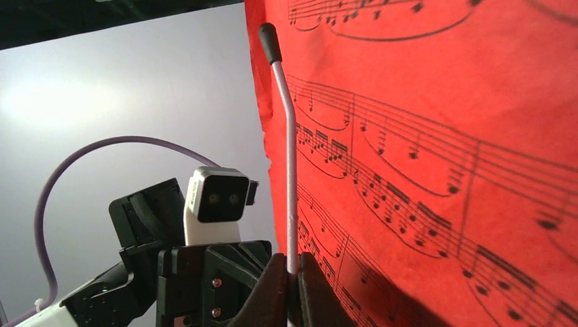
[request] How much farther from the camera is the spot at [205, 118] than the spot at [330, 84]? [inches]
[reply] 21.5
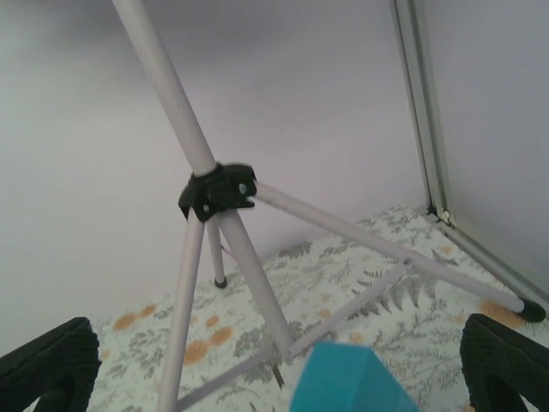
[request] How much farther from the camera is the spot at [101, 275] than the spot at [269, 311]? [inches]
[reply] 10.0
